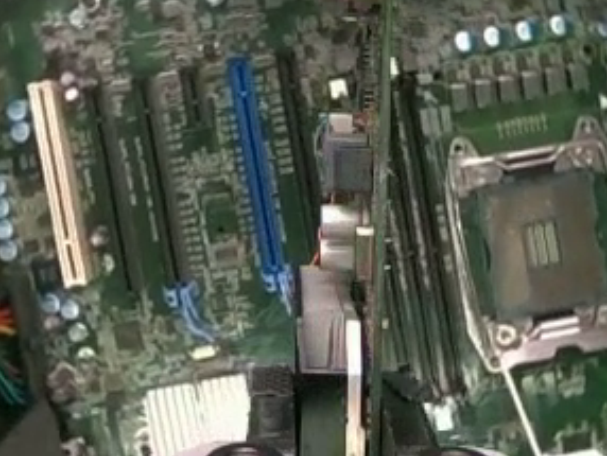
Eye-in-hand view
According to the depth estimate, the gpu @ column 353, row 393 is 13.7 cm from the camera.
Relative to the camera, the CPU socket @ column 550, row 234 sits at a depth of 36.4 cm.
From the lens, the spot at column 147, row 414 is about 36.5 cm away.
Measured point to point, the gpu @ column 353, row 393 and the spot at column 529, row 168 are 24.5 cm apart.
